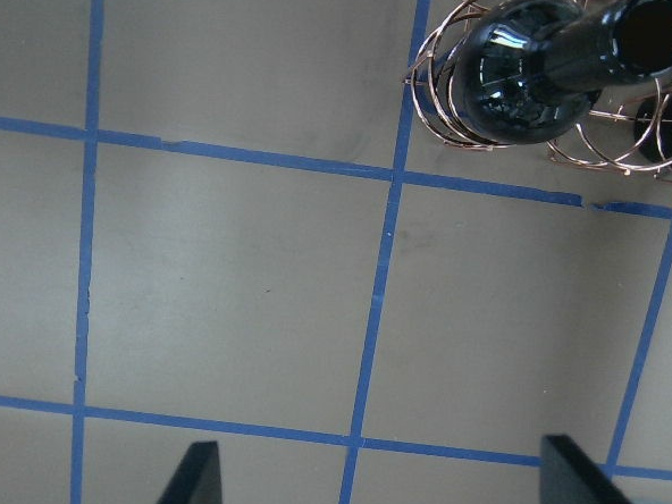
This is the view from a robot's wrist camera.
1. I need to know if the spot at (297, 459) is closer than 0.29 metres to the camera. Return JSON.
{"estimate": false}
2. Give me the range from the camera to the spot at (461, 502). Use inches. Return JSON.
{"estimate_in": 19.1}
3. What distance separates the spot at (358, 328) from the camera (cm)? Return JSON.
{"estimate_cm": 45.1}
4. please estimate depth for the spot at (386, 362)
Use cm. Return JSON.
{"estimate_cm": 45.7}
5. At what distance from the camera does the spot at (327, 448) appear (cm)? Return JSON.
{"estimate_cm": 47.4}
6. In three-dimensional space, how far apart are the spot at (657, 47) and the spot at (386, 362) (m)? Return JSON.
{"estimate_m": 0.339}
